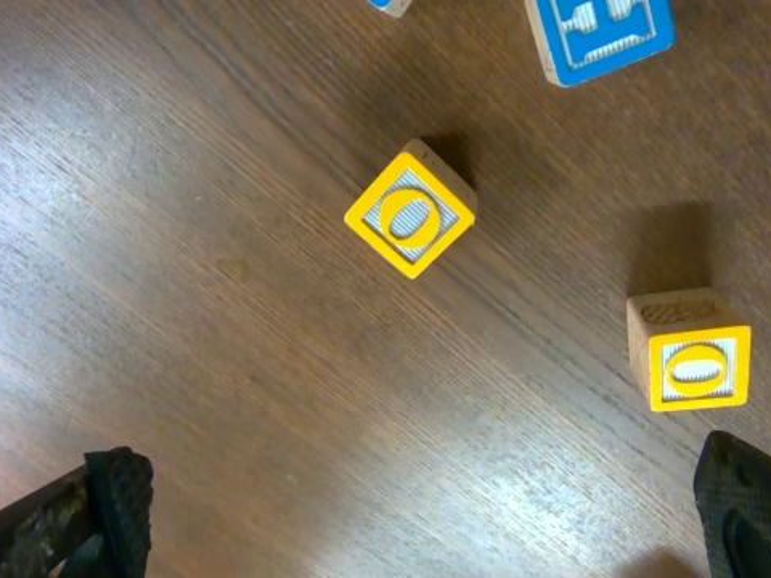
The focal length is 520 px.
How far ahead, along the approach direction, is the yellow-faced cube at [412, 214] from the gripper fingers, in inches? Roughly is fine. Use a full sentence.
Projected onto the approach axis, the distance from the fingertips to the yellow-faced cube at [412, 214] comes to 3 in.
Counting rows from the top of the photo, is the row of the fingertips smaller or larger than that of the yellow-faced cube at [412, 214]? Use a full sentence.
The row number is larger for the fingertips.
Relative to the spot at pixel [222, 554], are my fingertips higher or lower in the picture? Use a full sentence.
The fingertips are higher in the picture.
